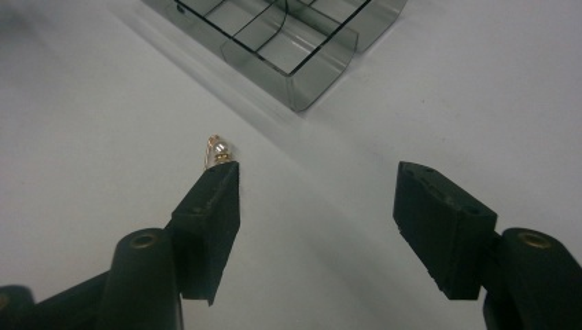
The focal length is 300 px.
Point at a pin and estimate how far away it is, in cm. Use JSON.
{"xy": [217, 150], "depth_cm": 18.5}
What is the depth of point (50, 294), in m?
0.162
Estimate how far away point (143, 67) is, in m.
0.221
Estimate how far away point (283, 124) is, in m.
0.190
